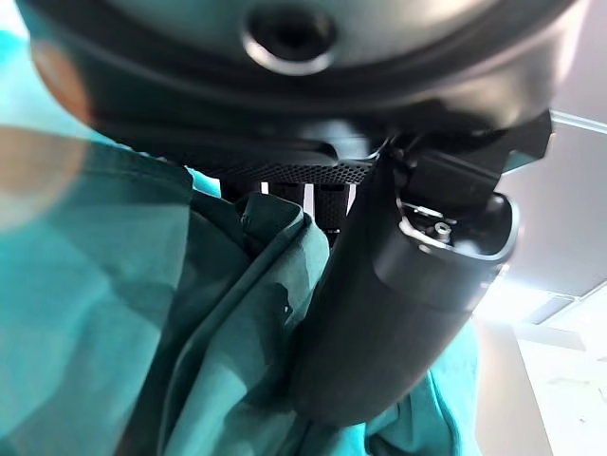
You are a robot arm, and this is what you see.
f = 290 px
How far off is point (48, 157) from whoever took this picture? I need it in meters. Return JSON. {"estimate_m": 0.076}
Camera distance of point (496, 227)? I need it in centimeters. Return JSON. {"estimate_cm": 6.6}
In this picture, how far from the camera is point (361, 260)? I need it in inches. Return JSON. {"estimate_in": 2.8}
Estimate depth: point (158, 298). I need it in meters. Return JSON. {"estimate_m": 0.078}
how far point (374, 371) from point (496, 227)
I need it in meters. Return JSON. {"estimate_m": 0.047}
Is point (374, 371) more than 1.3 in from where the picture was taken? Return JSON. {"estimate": true}
